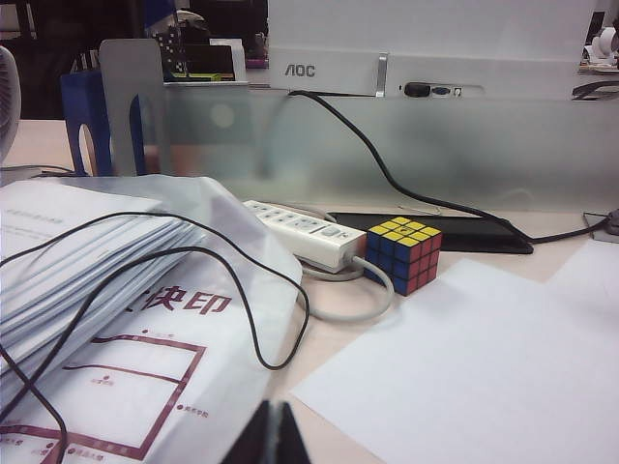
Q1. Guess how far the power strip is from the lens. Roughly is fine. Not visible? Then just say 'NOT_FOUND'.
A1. 49 centimetres

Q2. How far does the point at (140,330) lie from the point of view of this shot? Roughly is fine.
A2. 36 centimetres

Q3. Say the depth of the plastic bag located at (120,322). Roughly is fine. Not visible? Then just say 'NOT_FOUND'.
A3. 37 centimetres

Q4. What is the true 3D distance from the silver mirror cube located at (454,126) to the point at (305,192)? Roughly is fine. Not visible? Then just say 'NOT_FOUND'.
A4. NOT_FOUND

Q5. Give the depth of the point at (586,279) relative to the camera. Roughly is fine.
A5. 49 centimetres

